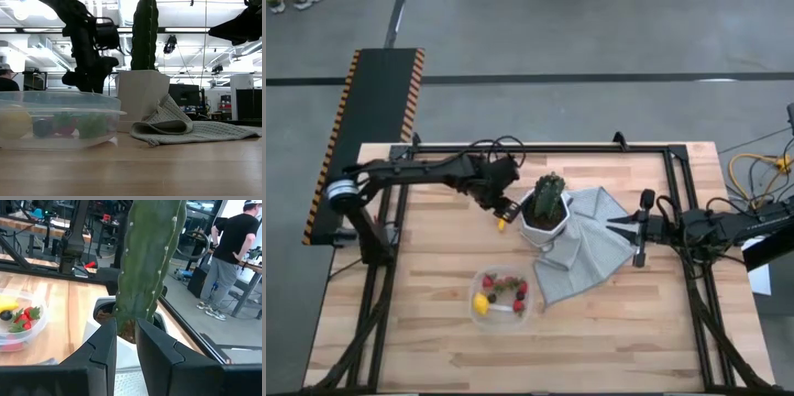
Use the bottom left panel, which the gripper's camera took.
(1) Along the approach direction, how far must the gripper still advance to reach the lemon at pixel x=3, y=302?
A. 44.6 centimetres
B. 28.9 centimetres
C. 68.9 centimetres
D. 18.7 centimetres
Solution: B
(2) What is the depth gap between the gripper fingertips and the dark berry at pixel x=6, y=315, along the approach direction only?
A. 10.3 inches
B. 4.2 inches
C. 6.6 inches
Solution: A
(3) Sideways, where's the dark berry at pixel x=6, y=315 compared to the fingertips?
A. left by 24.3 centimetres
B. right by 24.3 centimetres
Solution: A
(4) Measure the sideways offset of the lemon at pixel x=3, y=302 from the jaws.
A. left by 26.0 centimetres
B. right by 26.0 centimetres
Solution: A
